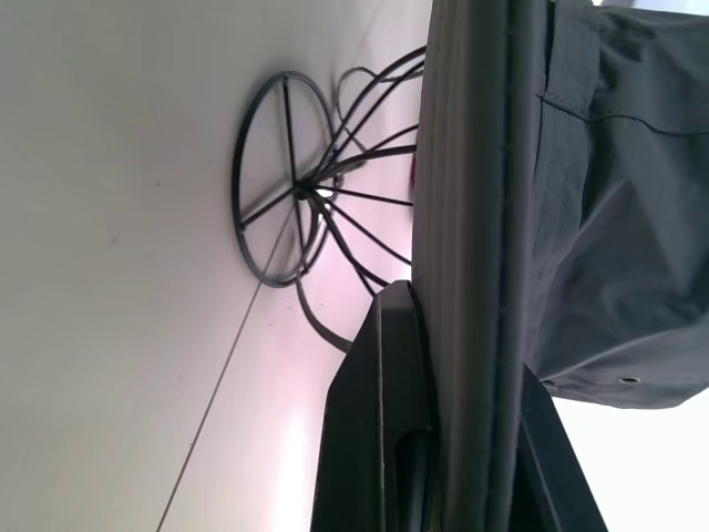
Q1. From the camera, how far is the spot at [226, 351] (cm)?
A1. It's about 24.4 cm away.

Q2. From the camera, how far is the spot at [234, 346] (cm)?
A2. It's about 24.9 cm away.

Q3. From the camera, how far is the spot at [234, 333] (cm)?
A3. It's about 24.8 cm away.

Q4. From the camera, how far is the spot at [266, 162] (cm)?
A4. It's about 24.7 cm away.

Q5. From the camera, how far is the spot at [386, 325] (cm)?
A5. It's about 7.3 cm away.

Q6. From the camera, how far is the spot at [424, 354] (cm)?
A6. It's about 6.8 cm away.

